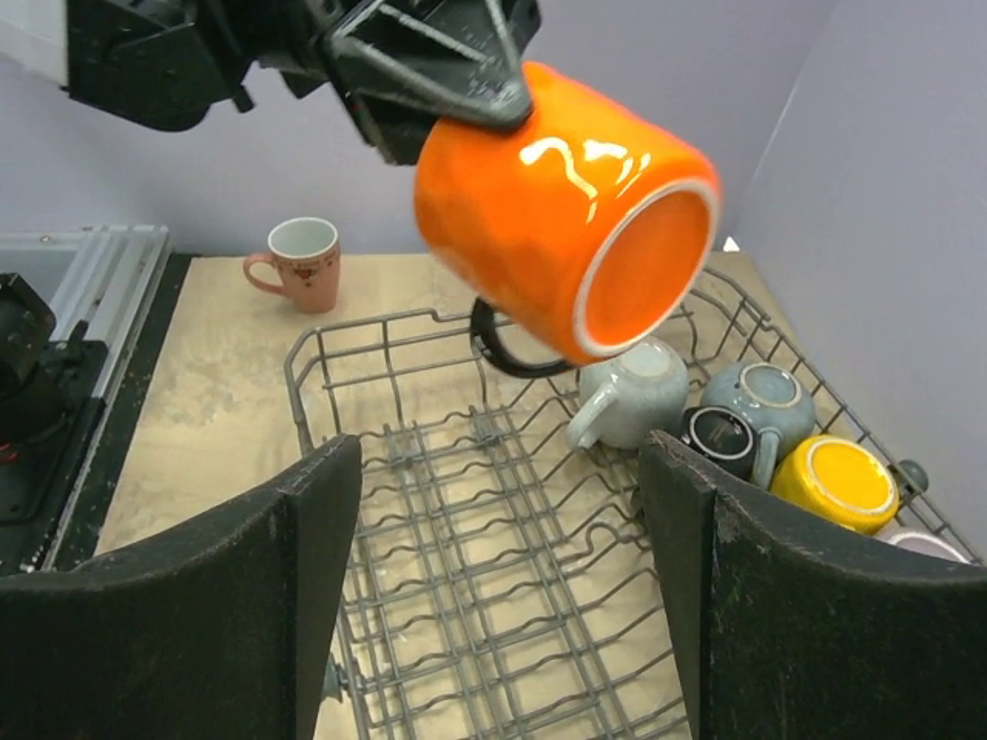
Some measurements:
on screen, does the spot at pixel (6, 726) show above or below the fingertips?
below
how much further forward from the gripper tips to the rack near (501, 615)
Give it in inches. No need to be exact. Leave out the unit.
3
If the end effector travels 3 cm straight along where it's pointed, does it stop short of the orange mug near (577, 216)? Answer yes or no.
yes
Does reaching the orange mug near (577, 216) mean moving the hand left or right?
right
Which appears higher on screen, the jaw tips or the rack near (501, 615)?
the jaw tips
